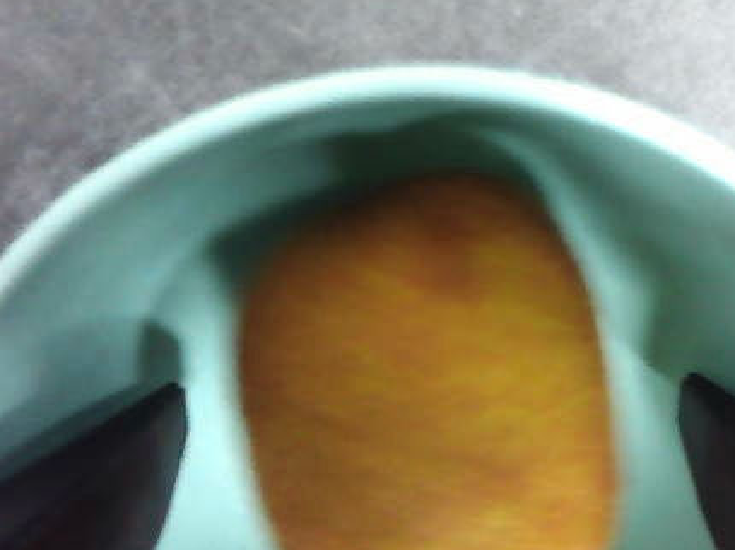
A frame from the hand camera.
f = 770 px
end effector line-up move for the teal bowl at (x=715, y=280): 0.037 meters to the right, 0.026 meters up
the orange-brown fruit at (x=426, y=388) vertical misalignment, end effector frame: 0.015 meters up
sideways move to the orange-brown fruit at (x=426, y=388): 0.002 meters to the left
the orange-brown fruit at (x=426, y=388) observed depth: 0.099 meters
